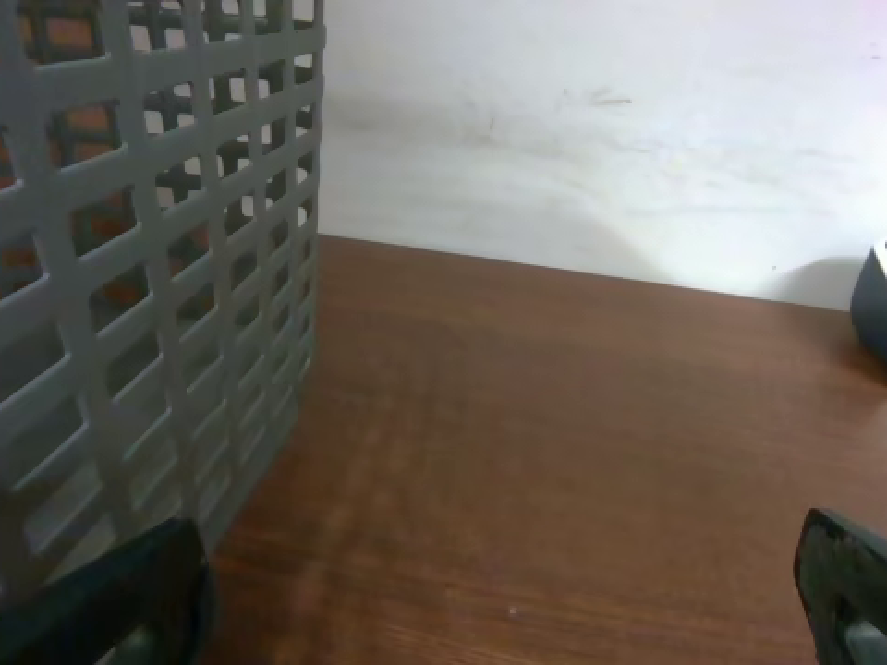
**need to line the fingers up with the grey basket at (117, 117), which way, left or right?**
Confirmed: left.

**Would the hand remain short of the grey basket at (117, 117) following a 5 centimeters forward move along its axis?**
yep

